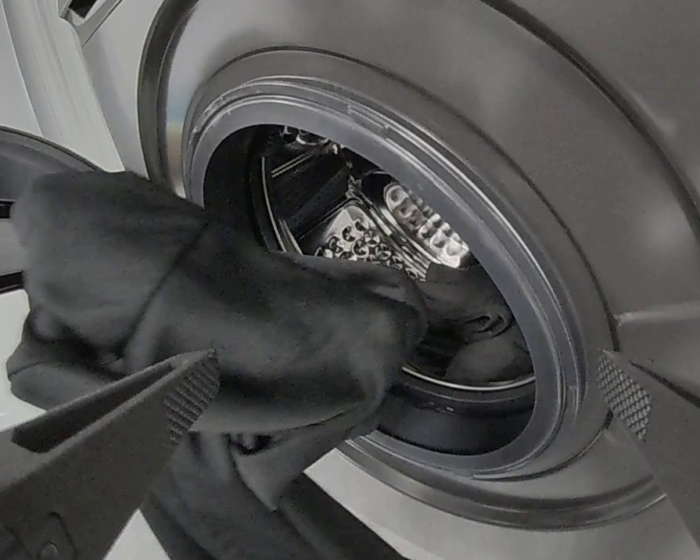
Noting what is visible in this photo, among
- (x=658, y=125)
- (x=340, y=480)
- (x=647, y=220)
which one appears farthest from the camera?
(x=340, y=480)

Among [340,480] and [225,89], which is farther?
[340,480]

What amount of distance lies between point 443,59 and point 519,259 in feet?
0.281

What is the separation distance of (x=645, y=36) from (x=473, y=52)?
5.6cm

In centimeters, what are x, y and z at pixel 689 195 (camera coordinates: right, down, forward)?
(10.3, -1.9, 9.7)

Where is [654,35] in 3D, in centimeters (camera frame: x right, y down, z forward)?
(8.1, -5.9, 7.5)

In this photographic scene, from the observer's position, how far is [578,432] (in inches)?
8.06

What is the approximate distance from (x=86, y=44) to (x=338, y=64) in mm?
335

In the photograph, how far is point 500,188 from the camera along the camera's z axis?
0.482 ft

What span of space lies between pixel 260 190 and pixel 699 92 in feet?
1.189

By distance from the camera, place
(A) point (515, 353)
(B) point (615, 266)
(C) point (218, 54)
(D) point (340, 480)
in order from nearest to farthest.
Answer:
1. (B) point (615, 266)
2. (C) point (218, 54)
3. (A) point (515, 353)
4. (D) point (340, 480)

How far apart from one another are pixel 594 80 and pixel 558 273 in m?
0.080

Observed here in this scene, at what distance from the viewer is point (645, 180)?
10.5 cm

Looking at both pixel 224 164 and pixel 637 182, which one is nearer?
pixel 637 182

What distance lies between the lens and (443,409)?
37.4 centimetres

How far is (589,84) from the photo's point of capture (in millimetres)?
97

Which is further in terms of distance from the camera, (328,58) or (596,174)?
(328,58)

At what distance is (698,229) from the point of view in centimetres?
10.2

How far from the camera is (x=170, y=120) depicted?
0.292m

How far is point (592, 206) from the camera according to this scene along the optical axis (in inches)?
4.95

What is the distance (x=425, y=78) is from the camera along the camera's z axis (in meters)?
0.135

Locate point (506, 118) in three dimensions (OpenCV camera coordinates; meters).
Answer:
(0.054, -0.053, 0.125)

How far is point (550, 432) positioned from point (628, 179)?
0.535 feet
